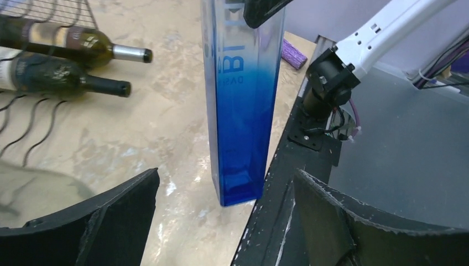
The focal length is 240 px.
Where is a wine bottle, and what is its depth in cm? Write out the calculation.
Position in the image: (43, 75)
Endpoints: (60, 98), (67, 59)
Size in pixels = sqrt((67 - 60)**2 + (98 - 59)**2) = 40 px
Real size ~ 6.9 cm
Distance from the camera = focal length * real size / size in pixels = 240 * 6.9 / 40 = 41.4 cm
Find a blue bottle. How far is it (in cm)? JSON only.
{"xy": [241, 48], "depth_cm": 19.3}
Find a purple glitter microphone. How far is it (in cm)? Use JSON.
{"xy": [292, 55], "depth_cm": 60.2}
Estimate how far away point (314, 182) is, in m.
0.115
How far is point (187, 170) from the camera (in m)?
0.424
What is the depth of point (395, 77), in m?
0.654
